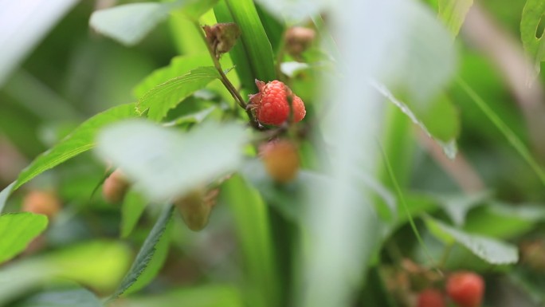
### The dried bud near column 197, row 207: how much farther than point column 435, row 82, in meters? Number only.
0.10

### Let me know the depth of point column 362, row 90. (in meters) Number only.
0.19

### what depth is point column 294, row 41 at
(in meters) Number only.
0.29

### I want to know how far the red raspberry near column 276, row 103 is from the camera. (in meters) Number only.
0.26

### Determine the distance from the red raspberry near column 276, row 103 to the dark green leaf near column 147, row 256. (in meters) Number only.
0.06

